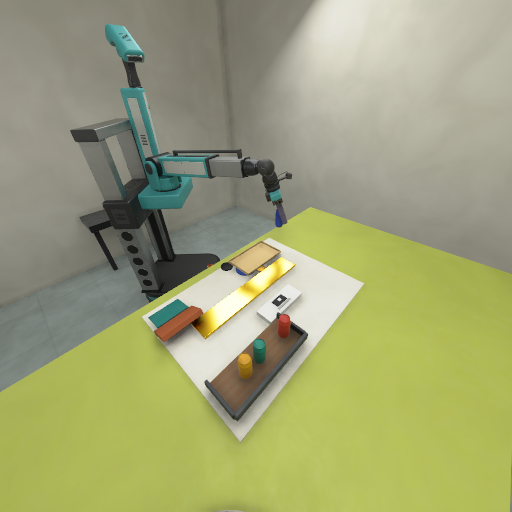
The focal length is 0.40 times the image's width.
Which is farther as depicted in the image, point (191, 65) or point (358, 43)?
point (191, 65)

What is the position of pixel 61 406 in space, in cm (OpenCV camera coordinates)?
(-55.0, 42.6, 62.7)

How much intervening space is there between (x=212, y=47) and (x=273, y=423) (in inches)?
120.43

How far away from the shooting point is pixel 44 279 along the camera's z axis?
199.8cm

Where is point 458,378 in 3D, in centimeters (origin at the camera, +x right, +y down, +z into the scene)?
(61.0, 36.9, 66.7)

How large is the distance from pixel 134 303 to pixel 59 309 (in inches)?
23.75

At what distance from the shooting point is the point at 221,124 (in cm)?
264.4

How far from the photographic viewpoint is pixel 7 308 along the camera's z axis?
185.1 cm

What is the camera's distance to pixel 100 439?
566mm

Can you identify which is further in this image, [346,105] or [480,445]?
[346,105]

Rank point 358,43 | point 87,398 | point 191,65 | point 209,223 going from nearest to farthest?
point 87,398 → point 358,43 → point 191,65 → point 209,223

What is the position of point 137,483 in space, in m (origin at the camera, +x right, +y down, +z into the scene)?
(-0.269, 0.516, 0.502)

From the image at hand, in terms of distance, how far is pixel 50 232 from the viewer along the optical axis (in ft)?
6.208

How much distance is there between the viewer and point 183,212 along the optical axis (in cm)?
276.0

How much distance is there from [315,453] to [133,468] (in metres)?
0.434

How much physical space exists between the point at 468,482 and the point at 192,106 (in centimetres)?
298.4

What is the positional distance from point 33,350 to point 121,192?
1356 millimetres

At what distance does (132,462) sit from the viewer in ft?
1.740

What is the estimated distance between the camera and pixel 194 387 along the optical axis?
25.99 inches

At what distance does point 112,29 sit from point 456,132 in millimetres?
2021

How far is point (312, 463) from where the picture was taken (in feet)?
1.716

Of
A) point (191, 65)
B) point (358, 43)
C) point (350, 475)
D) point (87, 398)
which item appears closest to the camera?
point (350, 475)

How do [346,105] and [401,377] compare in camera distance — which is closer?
[401,377]
